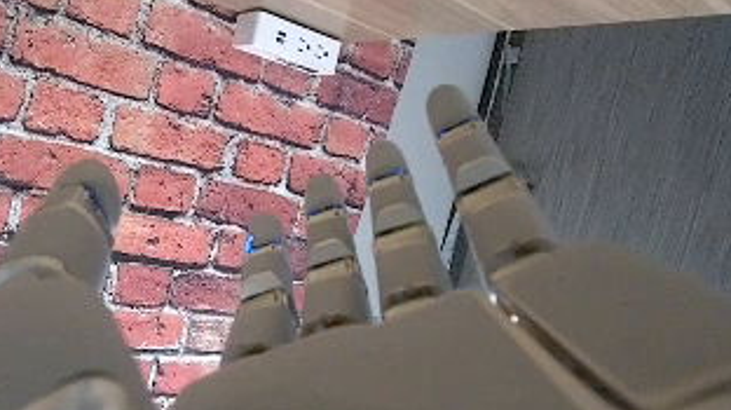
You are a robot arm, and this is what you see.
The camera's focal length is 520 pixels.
Need depth of the spot at pixel (687, 146) from the camera.
A: 2.90 meters
B: 0.87 meters
C: 1.59 meters
D: 0.48 meters
C
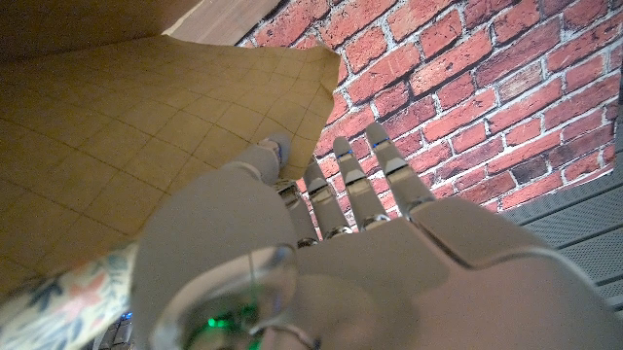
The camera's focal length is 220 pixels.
Need depth of the spot at pixel (334, 113) from the camera.
A: 0.58 meters
B: 2.23 meters
C: 4.36 meters
D: 1.14 meters
A
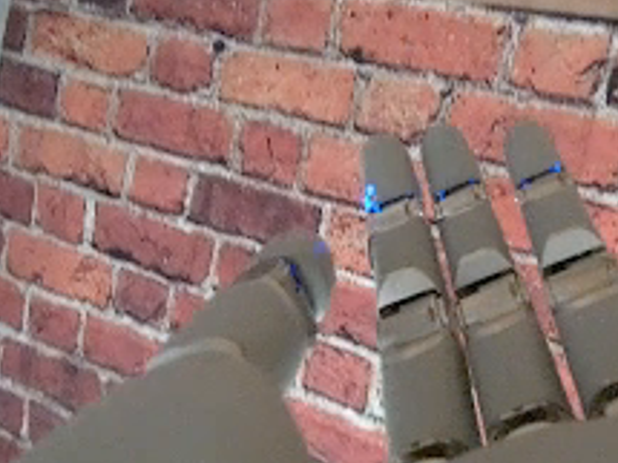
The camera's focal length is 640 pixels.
Need depth of the spot at pixel (607, 133) from the camera.
A: 0.55 meters
B: 1.05 meters
C: 3.81 meters
D: 2.00 meters
A
